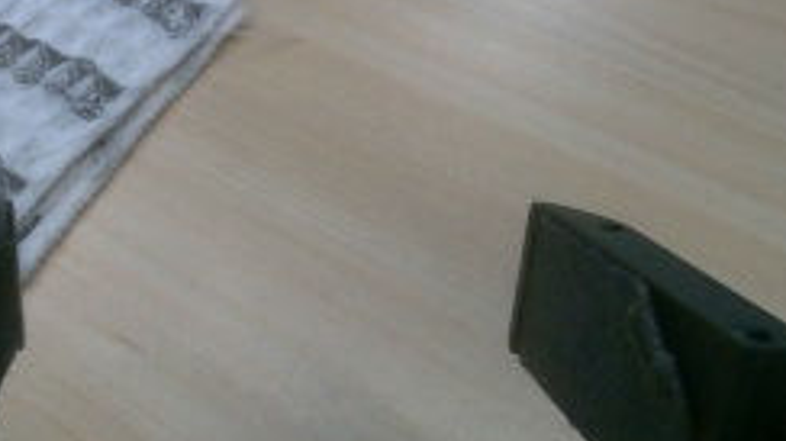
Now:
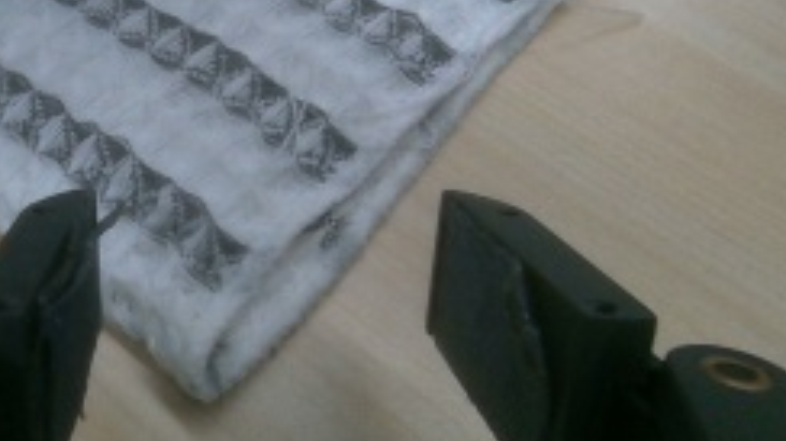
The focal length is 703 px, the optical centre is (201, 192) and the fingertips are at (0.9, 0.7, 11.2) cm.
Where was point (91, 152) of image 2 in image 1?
out of view
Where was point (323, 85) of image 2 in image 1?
[2, 132]
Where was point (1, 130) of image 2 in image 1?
out of view
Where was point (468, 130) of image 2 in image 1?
[142, 154]
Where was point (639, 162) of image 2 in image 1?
[292, 162]
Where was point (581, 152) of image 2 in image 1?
[241, 160]
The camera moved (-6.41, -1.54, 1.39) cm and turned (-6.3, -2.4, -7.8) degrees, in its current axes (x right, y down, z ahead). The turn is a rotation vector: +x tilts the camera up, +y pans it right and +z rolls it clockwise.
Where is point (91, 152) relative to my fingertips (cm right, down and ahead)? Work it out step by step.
In image 1: out of view, so can't triangulate
Estimated depth: about 14.9 cm
Right of the camera = (x - centre x) * depth / focal length = (91 - 201) * 14.9 / 703 = -2.3 cm
Down from the camera = (y - centre y) * depth / focal length = (152 - 192) * 14.9 / 703 = -0.8 cm
Offset = (right, down, depth) - fingertips = (-2.3, -0.8, 14.9) - (0.9, 0.7, 11.2) = (-3.2, -1.5, 3.7) cm
Would the fingertips close on that exact spot? no
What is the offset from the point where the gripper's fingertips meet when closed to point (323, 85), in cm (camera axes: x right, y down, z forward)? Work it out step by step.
In image 1: (2, 132)
Lens distortion: small
Corrected for the turn = (2, 132) rotated by (6.3, 2.4, 7.8) degrees = (45, 30)
Shift in x = 45 - 323 = -278 px
Pixels from centre = 45 - 201 = -156 px
Depth = (focal length * move right - pixels from centre * move ahead) / shift = (703 * (-6.41) - (-156) * 1.39) / (-278) = (-4506.23 - (-216.84)) / (-278) = -4289.39 / (-278) = 15.4 cm
Right of the camera = (x - centre x) * depth / focal length = (323 - 201) * 15.4 / 703 = 2.7 cm
Down from the camera = (y - centre y) * depth / focal length = (85 - 192) * 15.4 / 703 = -2.3 cm
Offset = (right, down, depth) - fingertips = (2.7, -2.3, 15.4) - (0.9, 0.7, 11.2) = (1.8, -3.0, 4.2) cm
Would the fingertips close on that exact spot? no
